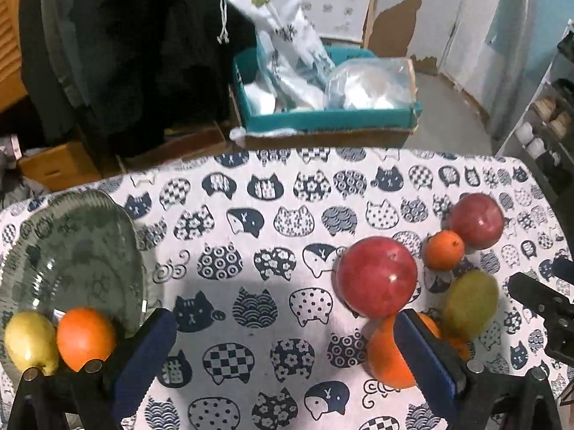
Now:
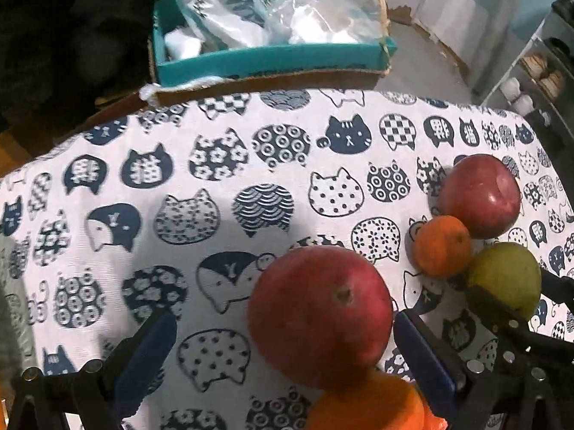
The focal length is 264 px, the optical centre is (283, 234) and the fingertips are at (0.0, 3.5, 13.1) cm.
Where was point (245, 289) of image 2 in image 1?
[330, 265]
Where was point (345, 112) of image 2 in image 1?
[387, 164]
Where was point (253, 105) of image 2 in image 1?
[332, 156]
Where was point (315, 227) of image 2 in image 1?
[370, 234]
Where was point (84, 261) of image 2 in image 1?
[228, 238]
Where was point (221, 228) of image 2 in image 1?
[315, 229]
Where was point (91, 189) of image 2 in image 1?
[226, 195]
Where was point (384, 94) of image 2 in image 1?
[411, 152]
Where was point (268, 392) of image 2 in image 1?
[342, 331]
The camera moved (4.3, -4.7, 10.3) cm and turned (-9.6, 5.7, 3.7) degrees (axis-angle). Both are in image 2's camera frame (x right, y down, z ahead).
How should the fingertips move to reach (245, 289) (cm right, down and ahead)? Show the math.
In image 1: (330, 265)
Lens distortion: small
Without the rotation = (330, 265) rotated by (9.6, -5.7, -3.7) degrees = (304, 218)
Shift in y = 218 - 289 = -71 px
Pixels from centre = 218 - 234 = -16 px
Depth = (focal length * move down - pixels from centre * move ahead) / shift = (264 * (-4.7) - (-16) * 10.3) / (-71) = (-1240.8 - (-164.8)) / (-71) = -1076 / (-71) = 15.2 cm
Right of the camera ~ -2.3 cm
Down from the camera ~ 3.3 cm
Offset = (right, down, depth) - fingertips = (-2.3, 3.3, 15.2) - (0.0, 3.5, 13.1) = (-2.3, -0.2, 2.1) cm
Between the fingers? no
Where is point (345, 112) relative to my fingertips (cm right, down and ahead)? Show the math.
In image 1: (387, 164)
Lens distortion: too large to triangulate
Estimated depth ~ 19.1 cm
Right of the camera ~ 5.0 cm
Down from the camera ~ -9.8 cm
Offset = (right, down, depth) - fingertips = (5.0, -9.8, 19.1) - (0.0, 3.5, 13.1) = (5.0, -13.3, 6.0) cm
Between the fingers? no
